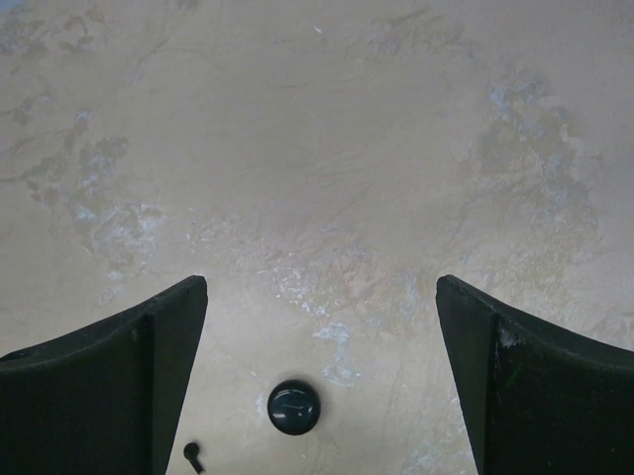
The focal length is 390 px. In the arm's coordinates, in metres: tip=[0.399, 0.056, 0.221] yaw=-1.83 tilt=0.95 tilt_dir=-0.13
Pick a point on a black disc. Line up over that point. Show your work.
Black disc: pixel (293, 406)
Where the gripper would land: (365, 270)
Error right in the image ≈ -0.062 m
Error up in the image ≈ -0.120 m
Image right, in the arm's axes = (cos(yaw), sin(yaw)) = (cos(-1.83), sin(-1.83)) = (-0.256, -0.967)
Image up, in the arm's axes = (-sin(yaw), cos(yaw)) = (0.967, -0.256)
Move = error right * image right + error up * image up = -0.062 * (-0.256, -0.967) + (-0.120) * (0.967, -0.256) = (-0.100, 0.091) m
Target = tip + move = (0.399, 0.056) + (-0.100, 0.091) = (0.299, 0.147) m
Length of the move = sqrt((-0.100)^2 + 0.091^2) = 0.135 m
Lined up before the move (within 0.02 m)? 0.135 >= 0.02, so no
